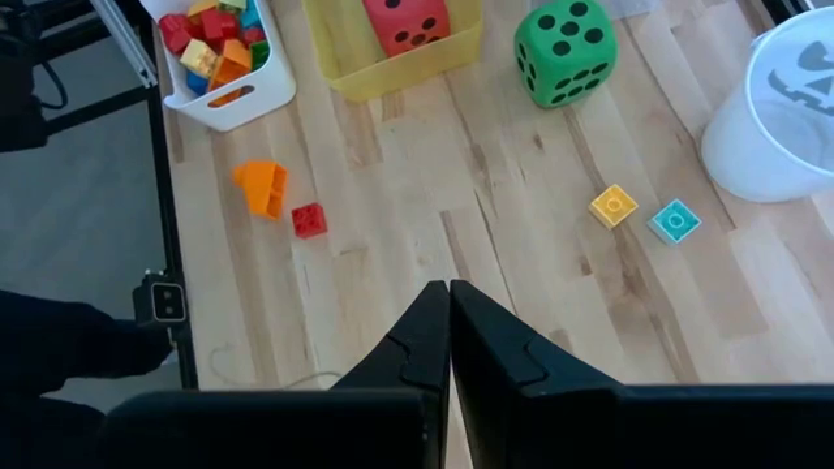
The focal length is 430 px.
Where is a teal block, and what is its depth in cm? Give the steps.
Pixel: (675, 222)
Endpoints: (659, 236), (689, 209)
Apparent span = sqrt((689 - 659)^2 + (236 - 209)^2) = 40 px
Physical span: about 3.8 cm
Depth = focal length * physical span / apparent span = 430 * 3.8 / 40 = 40.9 cm
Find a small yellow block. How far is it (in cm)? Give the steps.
Pixel: (613, 207)
Endpoints: (599, 220), (626, 193)
Apparent span = sqrt((626 - 599)^2 + (220 - 193)^2) = 38 px
Physical span: about 3.9 cm
Depth = focal length * physical span / apparent span = 430 * 3.9 / 38 = 44.1 cm
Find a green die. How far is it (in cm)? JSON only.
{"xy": [566, 41], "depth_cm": 40.5}
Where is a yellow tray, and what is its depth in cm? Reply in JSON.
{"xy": [366, 76], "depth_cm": 46.7}
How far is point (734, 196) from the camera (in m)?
0.423
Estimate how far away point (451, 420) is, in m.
0.425
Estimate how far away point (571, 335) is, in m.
0.422
